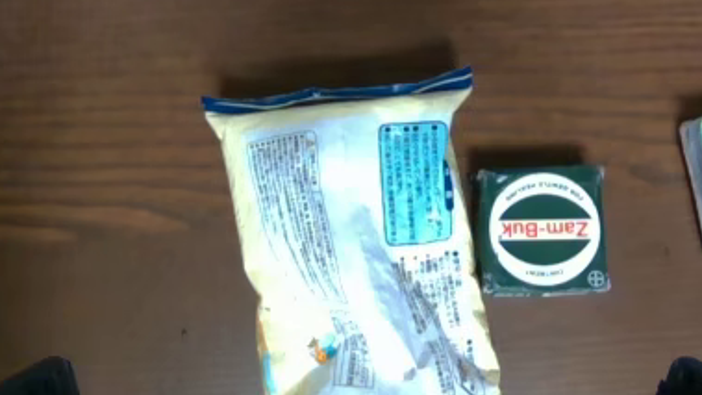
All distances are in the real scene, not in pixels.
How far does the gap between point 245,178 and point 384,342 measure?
0.329 feet

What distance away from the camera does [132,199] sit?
0.327 meters

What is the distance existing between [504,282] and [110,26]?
254mm

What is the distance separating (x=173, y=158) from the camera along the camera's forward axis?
328 millimetres

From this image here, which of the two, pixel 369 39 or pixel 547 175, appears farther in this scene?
pixel 369 39

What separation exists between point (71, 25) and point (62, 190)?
93mm

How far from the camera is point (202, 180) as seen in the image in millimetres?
327

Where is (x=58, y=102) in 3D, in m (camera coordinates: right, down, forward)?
(-0.161, -0.052, 0.332)

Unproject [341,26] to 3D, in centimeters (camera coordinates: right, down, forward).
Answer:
(-0.5, -9.5, 33.2)

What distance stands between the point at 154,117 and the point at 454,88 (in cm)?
16.3

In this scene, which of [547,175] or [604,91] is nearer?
[547,175]

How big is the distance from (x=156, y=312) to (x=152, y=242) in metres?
0.037

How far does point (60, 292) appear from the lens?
32.4cm

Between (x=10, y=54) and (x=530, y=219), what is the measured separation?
0.970 feet

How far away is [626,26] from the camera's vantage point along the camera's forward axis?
328 mm

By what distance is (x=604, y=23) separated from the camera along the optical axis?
12.93 inches

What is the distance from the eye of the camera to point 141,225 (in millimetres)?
326

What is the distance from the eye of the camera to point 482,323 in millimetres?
294

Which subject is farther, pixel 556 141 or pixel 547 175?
pixel 556 141

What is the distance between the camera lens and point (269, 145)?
286 mm

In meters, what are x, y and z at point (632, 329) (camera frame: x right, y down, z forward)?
(0.148, 0.069, 0.315)
